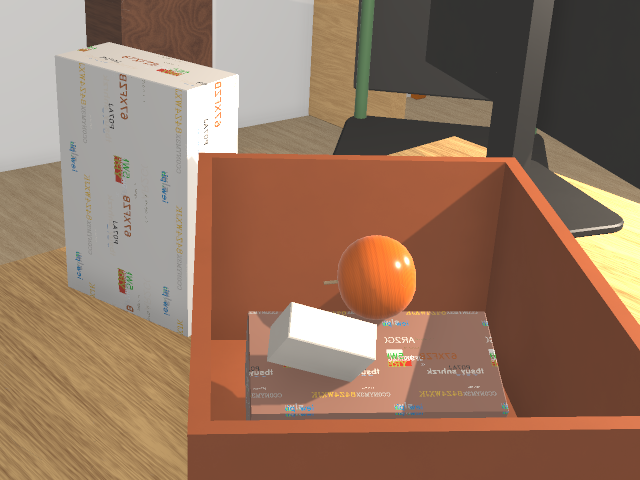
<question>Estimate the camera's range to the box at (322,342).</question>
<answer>approximately 0.66 m</answer>
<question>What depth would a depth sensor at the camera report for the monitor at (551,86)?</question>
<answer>approximately 1.11 m</answer>
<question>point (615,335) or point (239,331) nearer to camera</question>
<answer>point (615,335)</answer>
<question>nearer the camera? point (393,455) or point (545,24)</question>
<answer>point (393,455)</answer>
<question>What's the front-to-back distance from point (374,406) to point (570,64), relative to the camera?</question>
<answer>approximately 0.39 m</answer>
